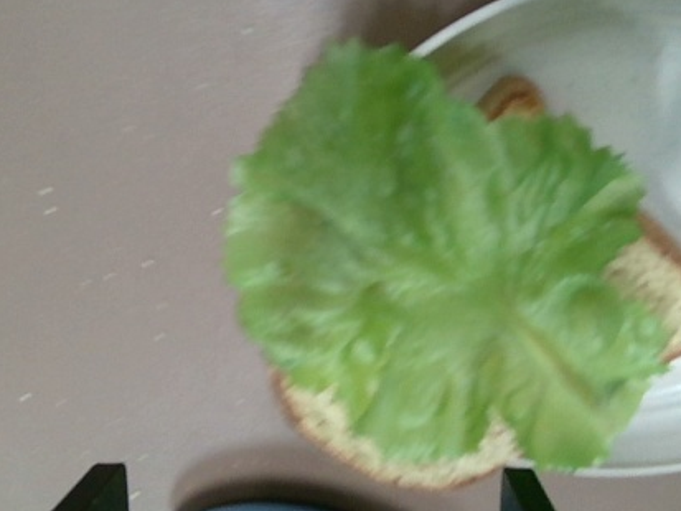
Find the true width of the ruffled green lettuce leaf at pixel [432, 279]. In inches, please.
around 4.1 in
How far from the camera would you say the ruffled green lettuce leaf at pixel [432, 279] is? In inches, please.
around 5.2 in
